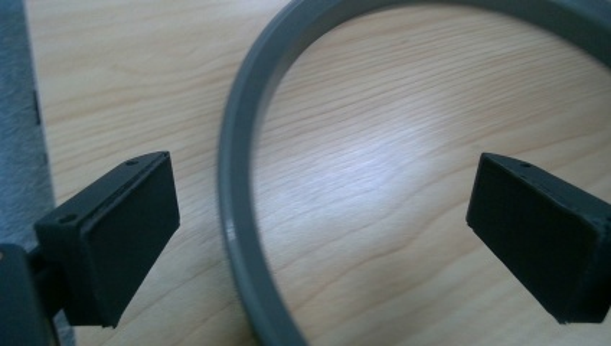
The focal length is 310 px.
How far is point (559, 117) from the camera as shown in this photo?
167 mm

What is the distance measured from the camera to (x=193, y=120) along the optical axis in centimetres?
14.4

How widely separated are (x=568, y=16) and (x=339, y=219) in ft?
0.60

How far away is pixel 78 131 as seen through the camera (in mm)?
136

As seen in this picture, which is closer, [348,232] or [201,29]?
[348,232]

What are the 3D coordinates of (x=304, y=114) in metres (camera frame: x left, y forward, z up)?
(0.000, 0.151, 0.028)

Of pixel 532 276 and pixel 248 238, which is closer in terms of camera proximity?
pixel 532 276

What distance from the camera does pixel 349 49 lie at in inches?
6.63

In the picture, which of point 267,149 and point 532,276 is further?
point 267,149

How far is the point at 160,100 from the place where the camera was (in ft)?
0.48

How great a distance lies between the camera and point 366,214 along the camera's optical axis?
136 mm

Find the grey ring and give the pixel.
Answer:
[241,216]

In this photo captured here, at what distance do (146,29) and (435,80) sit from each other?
0.15m

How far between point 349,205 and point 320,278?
33mm

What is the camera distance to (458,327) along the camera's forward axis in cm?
12.3

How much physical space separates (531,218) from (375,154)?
0.08m

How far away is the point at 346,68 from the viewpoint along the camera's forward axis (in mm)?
164

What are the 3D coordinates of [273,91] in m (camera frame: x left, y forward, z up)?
(0.015, 0.150, 0.039)
